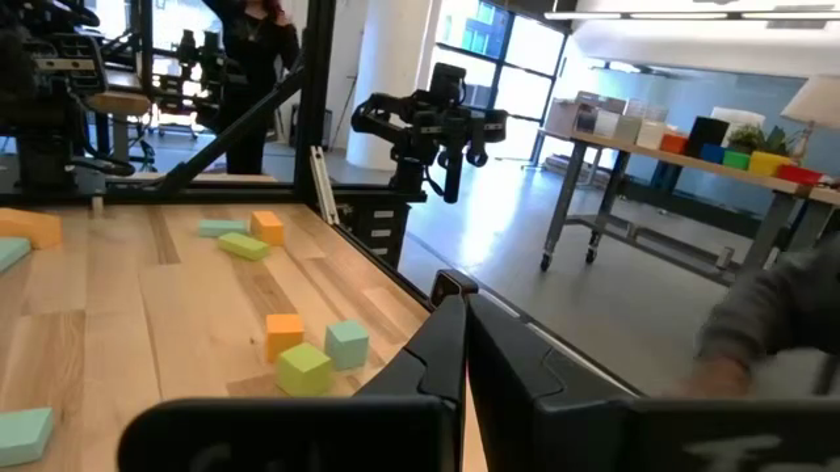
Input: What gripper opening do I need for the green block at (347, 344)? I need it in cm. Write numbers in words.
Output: four centimetres
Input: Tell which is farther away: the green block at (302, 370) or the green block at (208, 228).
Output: the green block at (208, 228)
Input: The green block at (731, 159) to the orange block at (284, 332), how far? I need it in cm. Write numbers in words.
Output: two hundred forty-eight centimetres
